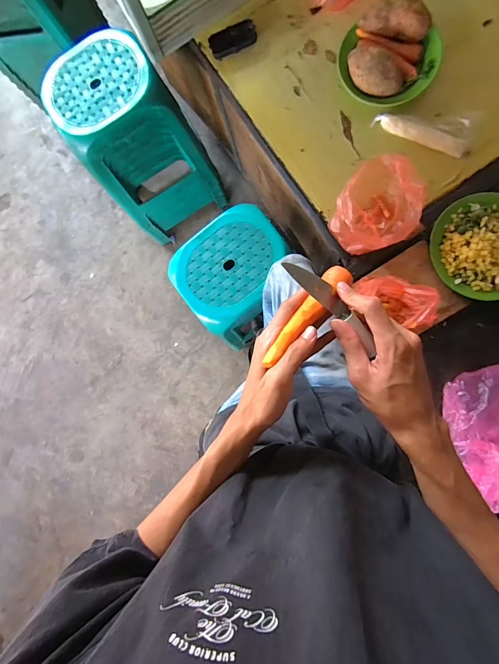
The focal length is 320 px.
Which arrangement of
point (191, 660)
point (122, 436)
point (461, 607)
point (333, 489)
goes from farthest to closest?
1. point (122, 436)
2. point (333, 489)
3. point (461, 607)
4. point (191, 660)

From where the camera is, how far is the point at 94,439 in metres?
1.60

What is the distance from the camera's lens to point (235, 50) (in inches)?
30.04

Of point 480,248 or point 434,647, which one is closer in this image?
point 434,647

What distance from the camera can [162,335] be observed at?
154.6 centimetres

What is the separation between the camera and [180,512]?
35.5 centimetres

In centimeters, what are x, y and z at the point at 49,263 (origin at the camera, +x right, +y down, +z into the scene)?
(-101.9, -34.7, 162.1)

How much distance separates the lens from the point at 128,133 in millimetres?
934

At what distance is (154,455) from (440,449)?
4.865 feet

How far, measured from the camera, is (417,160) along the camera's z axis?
72.8 cm

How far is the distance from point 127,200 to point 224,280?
21.69 inches

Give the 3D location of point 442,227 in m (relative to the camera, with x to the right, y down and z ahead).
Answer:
(0.400, -0.217, 0.661)

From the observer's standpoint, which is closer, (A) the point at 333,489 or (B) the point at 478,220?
(A) the point at 333,489

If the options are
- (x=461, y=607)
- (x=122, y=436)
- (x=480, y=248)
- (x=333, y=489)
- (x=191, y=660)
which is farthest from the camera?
(x=122, y=436)

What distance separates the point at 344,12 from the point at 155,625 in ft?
3.67

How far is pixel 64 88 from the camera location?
874 millimetres

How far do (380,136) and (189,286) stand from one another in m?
0.58

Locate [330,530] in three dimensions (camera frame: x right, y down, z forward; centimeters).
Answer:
(6.7, 16.3, 26.1)

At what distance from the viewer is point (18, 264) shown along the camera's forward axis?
1666 mm

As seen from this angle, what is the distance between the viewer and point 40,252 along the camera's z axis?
164.1 centimetres

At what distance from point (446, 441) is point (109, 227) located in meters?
1.69

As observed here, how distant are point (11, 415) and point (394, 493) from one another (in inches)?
75.30

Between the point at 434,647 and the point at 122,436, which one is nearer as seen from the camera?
the point at 434,647
